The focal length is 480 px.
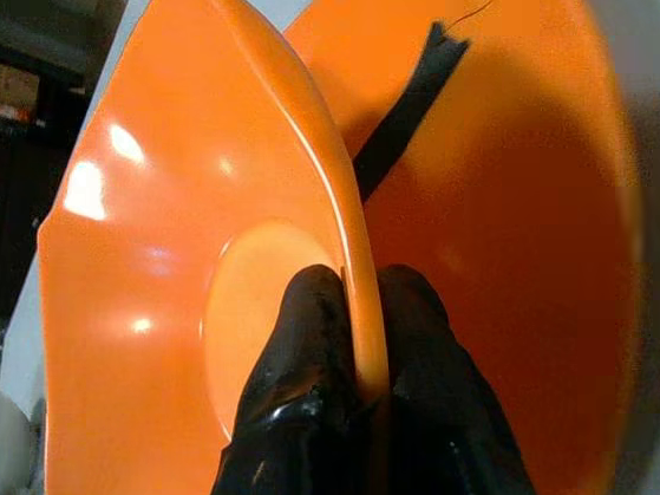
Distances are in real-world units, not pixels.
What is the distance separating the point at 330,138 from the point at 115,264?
0.15 m

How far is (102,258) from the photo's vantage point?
0.648 feet

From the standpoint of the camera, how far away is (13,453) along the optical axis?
0.51 m

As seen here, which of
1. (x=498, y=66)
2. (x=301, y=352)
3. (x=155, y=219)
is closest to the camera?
(x=301, y=352)

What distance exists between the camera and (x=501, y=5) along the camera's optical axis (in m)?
0.12

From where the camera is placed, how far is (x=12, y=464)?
50.6cm

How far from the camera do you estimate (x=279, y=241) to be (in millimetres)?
149

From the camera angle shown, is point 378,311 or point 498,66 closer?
point 378,311

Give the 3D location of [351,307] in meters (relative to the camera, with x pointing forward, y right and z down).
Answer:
(0.068, 0.003, 0.009)

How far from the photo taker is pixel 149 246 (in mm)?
193

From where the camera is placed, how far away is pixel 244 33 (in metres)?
0.09

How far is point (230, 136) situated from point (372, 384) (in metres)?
0.10

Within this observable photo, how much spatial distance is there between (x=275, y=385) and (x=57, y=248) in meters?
0.17

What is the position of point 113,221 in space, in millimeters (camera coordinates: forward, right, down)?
(196, -90, -11)

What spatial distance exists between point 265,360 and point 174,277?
0.438 feet

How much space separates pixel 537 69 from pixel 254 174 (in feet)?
0.27

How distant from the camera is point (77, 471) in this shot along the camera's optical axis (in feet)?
0.59

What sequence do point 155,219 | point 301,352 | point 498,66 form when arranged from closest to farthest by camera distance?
1. point 301,352
2. point 498,66
3. point 155,219

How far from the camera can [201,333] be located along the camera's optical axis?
18.8 centimetres

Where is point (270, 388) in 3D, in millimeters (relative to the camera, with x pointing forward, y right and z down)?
(62, -8, 18)

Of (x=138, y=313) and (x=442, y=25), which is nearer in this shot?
(x=442, y=25)

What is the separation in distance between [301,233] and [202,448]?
0.10m

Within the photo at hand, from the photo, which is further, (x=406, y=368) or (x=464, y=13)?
(x=464, y=13)
